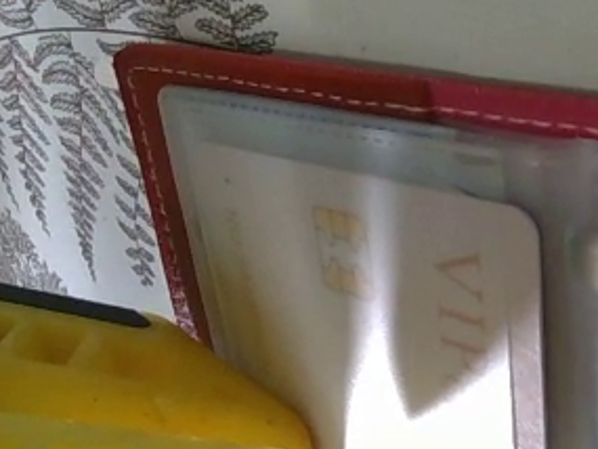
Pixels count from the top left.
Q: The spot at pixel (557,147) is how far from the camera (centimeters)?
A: Close to 7.6 centimeters.
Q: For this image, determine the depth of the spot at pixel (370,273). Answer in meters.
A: Close to 0.101 meters.
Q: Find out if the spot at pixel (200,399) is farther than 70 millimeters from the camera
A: yes
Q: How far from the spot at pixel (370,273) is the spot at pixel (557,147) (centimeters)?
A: Just about 3.3 centimeters.
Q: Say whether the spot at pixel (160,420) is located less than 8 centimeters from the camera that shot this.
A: no
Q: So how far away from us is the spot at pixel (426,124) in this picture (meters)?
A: 0.088 meters.
